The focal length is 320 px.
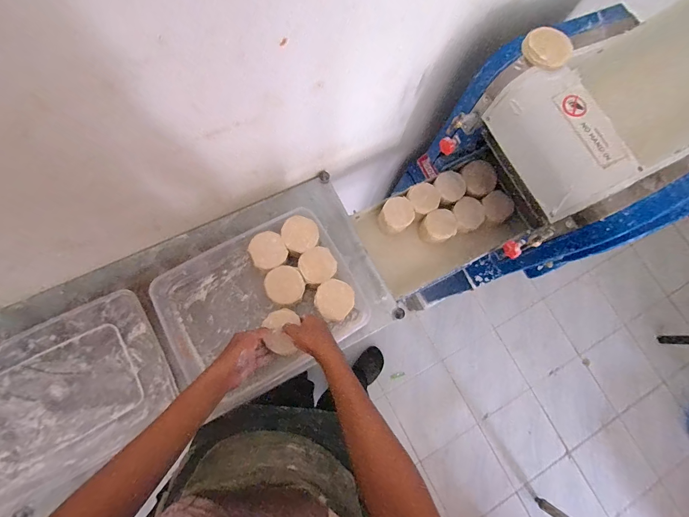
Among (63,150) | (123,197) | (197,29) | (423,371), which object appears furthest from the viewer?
(423,371)

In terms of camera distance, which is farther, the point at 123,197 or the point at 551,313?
the point at 551,313

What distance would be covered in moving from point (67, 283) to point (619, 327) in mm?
2005

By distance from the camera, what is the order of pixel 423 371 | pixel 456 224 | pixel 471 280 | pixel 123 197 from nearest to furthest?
pixel 123 197
pixel 456 224
pixel 471 280
pixel 423 371

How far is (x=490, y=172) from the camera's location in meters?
0.835

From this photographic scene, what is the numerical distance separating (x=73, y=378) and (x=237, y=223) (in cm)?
42.9

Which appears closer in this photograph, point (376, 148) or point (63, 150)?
point (63, 150)

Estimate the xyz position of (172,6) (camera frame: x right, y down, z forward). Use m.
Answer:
(-0.175, -0.257, 0.330)

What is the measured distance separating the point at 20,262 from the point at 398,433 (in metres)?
1.388

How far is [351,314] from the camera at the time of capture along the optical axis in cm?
70.7

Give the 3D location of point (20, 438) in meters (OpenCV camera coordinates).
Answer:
(-0.578, 0.321, 0.578)

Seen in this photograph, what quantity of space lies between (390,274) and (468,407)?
0.934 metres

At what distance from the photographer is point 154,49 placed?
34.8 cm

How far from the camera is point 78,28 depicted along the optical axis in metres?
0.307

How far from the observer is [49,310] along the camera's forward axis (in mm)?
652

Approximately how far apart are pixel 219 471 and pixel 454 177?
0.770 m

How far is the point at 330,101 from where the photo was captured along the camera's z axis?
554 mm

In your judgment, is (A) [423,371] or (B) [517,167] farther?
(A) [423,371]

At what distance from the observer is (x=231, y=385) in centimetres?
50.1

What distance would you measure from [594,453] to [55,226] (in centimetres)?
209.0

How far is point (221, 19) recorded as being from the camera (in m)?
0.361

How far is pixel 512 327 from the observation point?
151.0cm

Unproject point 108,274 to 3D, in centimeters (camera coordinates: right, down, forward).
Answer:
(-49.8, 3.3, 68.2)
